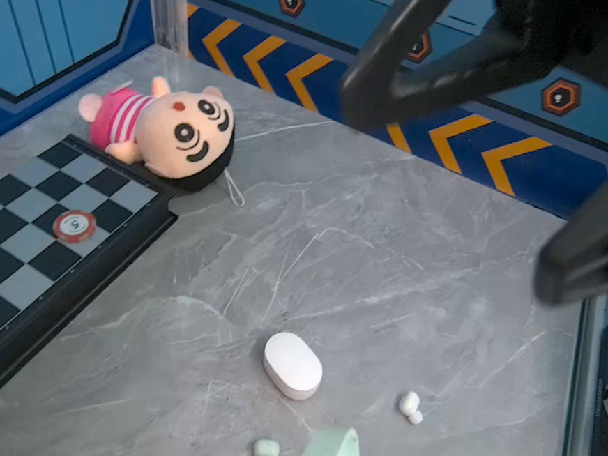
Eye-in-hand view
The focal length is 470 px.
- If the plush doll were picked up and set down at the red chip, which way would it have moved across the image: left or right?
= left
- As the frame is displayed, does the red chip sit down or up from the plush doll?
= down
